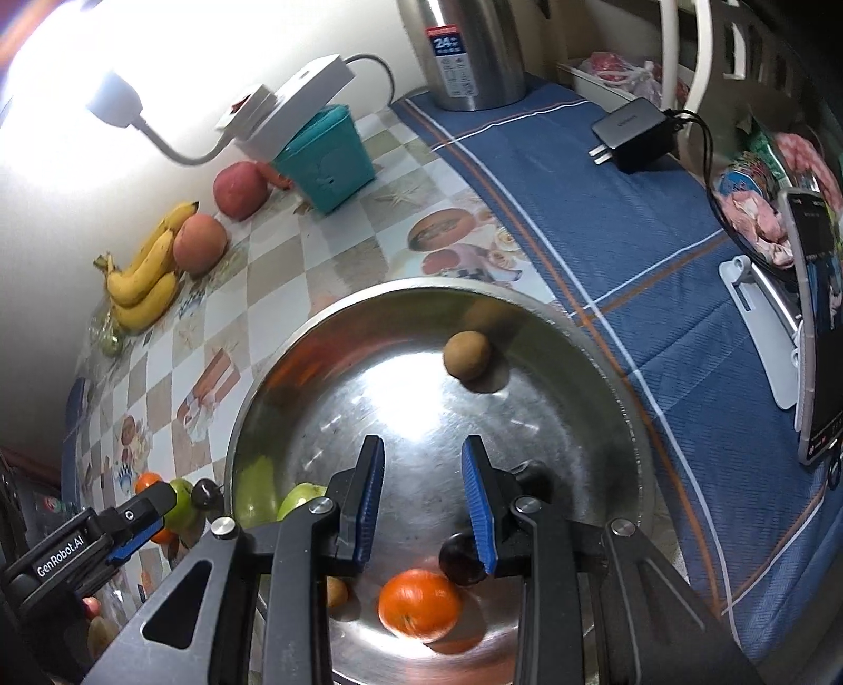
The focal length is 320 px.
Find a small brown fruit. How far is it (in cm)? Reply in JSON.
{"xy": [466, 355], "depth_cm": 16.5}
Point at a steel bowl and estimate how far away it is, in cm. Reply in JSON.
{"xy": [562, 395], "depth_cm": 15.4}
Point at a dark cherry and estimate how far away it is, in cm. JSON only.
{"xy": [460, 558], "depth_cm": 12.9}
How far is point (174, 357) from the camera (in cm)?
28.9
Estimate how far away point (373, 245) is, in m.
0.243
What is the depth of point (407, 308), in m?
0.184
